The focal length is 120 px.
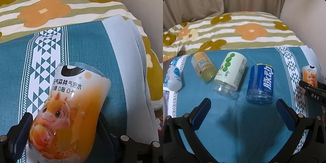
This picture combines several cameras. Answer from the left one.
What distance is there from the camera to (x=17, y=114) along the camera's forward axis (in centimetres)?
13.5

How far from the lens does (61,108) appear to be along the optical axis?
0.085 m

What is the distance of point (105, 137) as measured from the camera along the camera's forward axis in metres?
0.082

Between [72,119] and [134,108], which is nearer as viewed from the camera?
[72,119]

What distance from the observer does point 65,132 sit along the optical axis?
0.255ft

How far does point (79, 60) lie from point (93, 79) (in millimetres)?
86

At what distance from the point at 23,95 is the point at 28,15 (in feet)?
1.823

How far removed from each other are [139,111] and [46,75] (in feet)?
0.418

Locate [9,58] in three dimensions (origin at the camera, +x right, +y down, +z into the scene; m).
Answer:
(-0.122, -0.040, 0.172)

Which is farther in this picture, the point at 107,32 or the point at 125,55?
the point at 107,32

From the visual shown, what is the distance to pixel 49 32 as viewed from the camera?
21.6 centimetres

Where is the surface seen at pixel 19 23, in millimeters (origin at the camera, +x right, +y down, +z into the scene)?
(-303, -305, 481)

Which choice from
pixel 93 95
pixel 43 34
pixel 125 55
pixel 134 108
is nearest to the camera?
pixel 93 95

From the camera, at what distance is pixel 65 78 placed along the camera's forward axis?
9.4cm

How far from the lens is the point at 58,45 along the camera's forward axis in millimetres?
184

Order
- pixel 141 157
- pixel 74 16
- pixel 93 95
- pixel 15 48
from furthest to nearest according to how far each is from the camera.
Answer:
pixel 74 16 → pixel 15 48 → pixel 93 95 → pixel 141 157

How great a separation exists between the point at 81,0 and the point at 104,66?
605 mm

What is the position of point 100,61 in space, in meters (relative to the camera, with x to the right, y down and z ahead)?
(0.029, -0.029, 0.173)

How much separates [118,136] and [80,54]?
13.4cm

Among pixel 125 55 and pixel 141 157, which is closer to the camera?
pixel 141 157

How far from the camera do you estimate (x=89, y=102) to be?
91mm

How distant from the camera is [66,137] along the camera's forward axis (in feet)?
0.253

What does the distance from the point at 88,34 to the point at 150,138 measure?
18.5 cm
